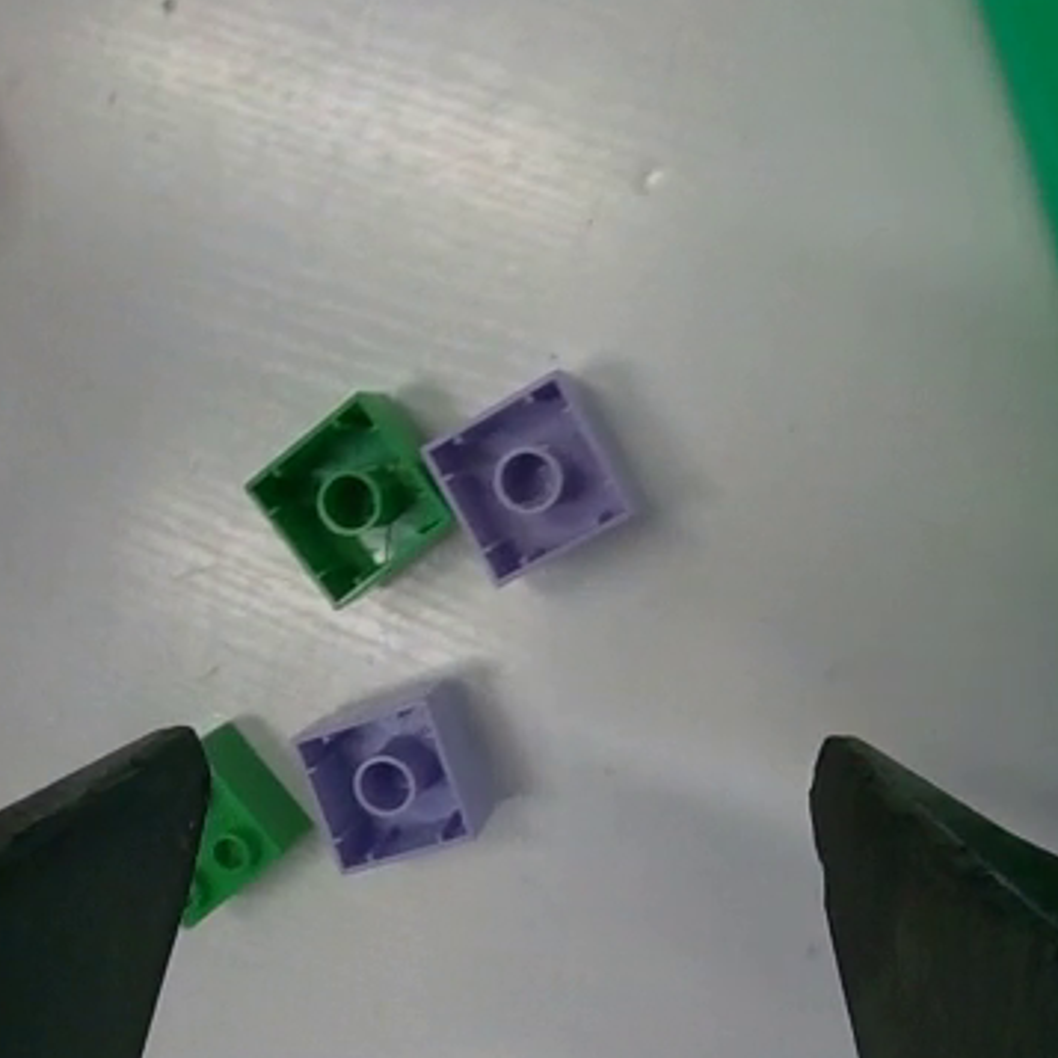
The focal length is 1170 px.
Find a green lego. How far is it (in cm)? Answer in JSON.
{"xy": [348, 496], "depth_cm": 24.4}
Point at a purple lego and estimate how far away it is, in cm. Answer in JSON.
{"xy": [531, 475], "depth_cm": 23.5}
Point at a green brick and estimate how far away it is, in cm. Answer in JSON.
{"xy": [256, 822], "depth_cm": 25.6}
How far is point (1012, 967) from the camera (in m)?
0.086
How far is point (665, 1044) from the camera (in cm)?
26.7
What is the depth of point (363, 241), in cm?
24.5
